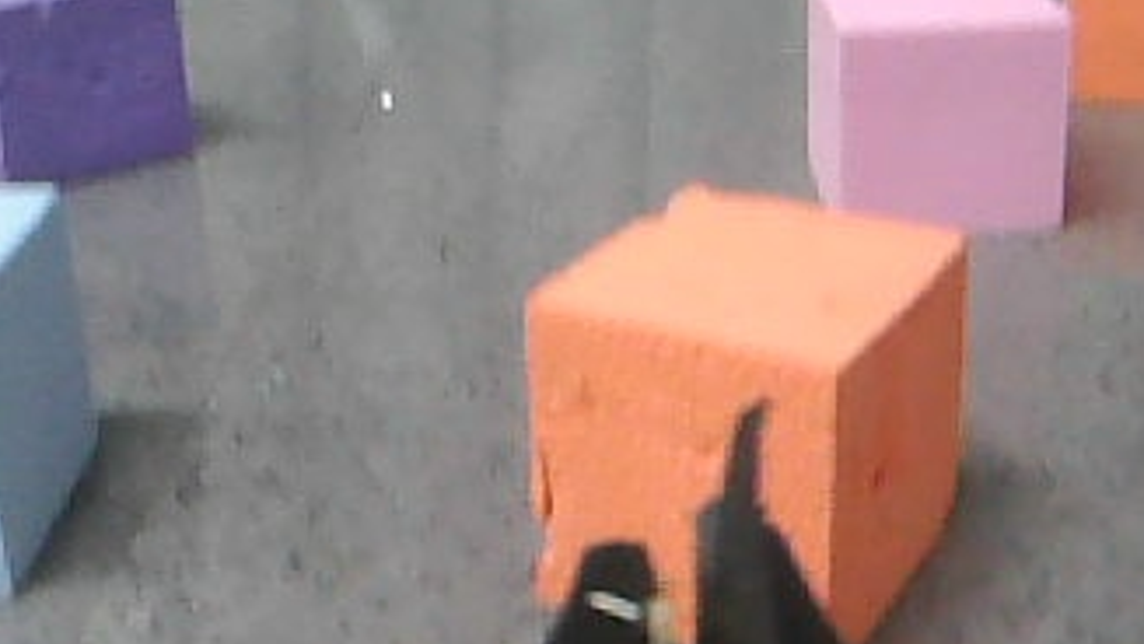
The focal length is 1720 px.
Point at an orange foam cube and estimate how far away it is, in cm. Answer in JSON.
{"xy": [732, 302], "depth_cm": 29.5}
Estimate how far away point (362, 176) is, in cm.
53.1
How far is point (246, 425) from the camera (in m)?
0.387
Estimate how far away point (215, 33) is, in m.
0.685
